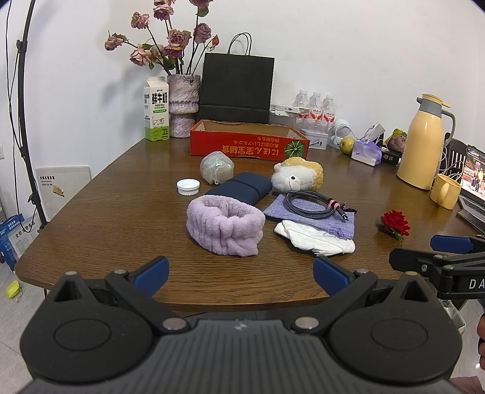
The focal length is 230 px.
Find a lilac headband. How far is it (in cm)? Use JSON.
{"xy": [224, 226], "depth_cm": 24.2}
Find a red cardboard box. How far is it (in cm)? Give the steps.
Location: (238, 140)
Edge pixels: (190, 137), (308, 145)
Span in pixels = √((308 − 190)² + (145 − 137)²) = 118 px
Real span ≈ 32.8 cm
Depth = focal length × real span ÷ span in pixels = 230 × 32.8 ÷ 118 = 63.9 cm
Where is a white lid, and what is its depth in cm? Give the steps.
Location: (187, 186)
Edge pixels: (177, 187), (199, 187)
Span in pixels = 199 − 177 = 22 px
Real span ≈ 3.9 cm
Depth = focal length × real span ÷ span in pixels = 230 × 3.9 ÷ 22 = 40.8 cm
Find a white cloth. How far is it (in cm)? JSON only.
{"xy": [305, 237], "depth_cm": 29.1}
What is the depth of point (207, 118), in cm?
79.0
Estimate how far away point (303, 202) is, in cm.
40.4
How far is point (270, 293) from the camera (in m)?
0.223
